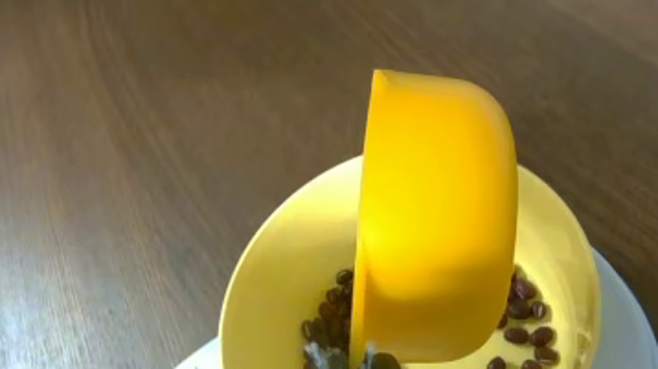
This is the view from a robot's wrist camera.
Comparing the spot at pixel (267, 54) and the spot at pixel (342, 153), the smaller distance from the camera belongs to the spot at pixel (342, 153).
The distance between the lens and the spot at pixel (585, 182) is 28cm.
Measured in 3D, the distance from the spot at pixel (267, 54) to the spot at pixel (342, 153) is 12cm.
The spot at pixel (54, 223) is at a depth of 39cm.
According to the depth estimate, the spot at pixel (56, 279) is 36cm from the camera.
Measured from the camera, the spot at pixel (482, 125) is 12cm away.
